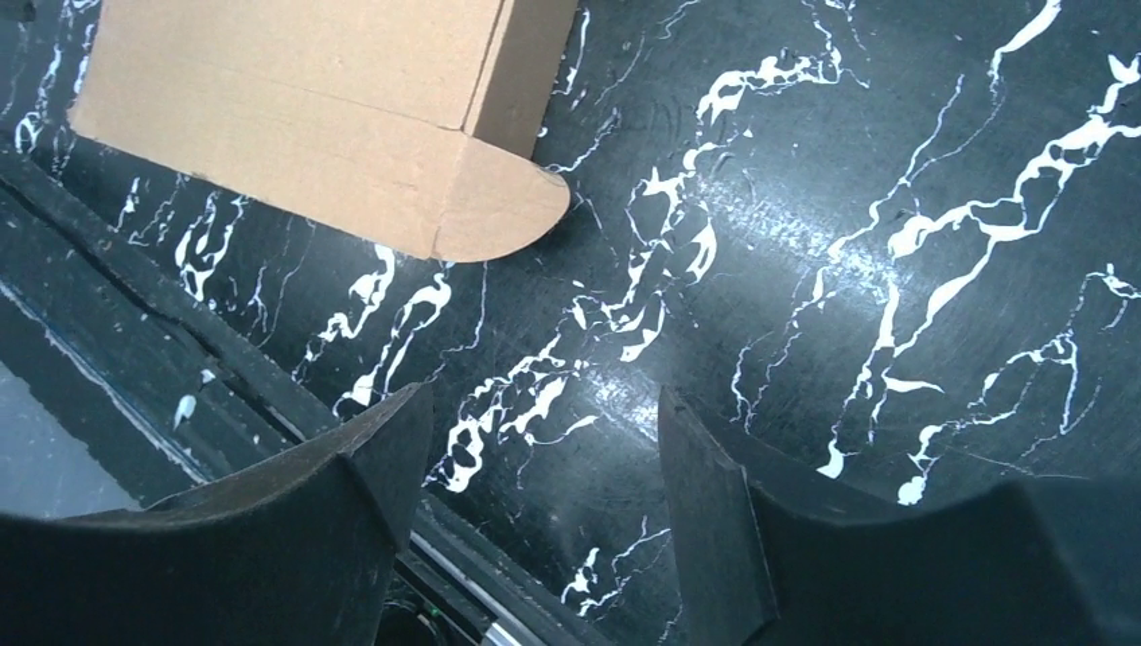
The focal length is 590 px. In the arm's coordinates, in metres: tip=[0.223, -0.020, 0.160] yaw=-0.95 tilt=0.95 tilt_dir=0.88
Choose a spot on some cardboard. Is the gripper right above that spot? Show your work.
Cardboard: pixel (354, 108)
Going straight down, the gripper lands at: (654, 372)
Offset right in the image: about -0.129 m
Offset up in the image: about 0.128 m
Image right, in the arm's axes = (cos(yaw), sin(yaw)) = (cos(-0.95), sin(-0.95)) = (0.582, -0.813)
Image up, in the arm's axes = (-sin(yaw), cos(yaw)) = (0.813, 0.582)
Move = offset right * image right + offset up * image up = -0.129 * (0.582, -0.813) + 0.128 * (0.813, 0.582) = (0.029, 0.179) m
Target = tip + move = (0.223, -0.020) + (0.029, 0.179) = (0.252, 0.159) m
Length of the move = sqrt(0.029^2 + 0.179^2) = 0.181 m
Lined up (within 0.02 m)? 0.181 >= 0.02, so no
